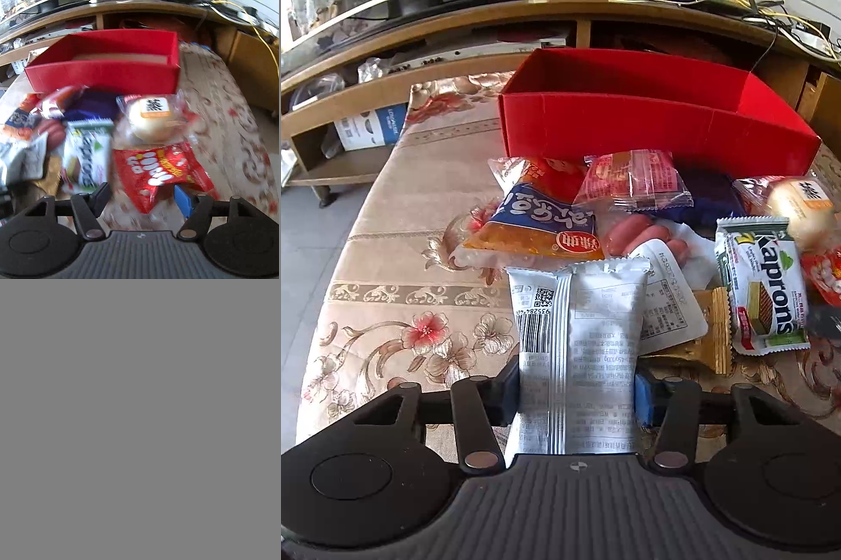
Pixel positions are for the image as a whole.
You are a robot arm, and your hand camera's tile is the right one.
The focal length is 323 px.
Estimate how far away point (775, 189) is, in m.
0.214
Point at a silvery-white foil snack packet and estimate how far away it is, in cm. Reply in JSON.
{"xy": [579, 358], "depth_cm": 12.8}
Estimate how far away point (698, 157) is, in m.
0.247
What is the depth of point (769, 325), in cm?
16.5
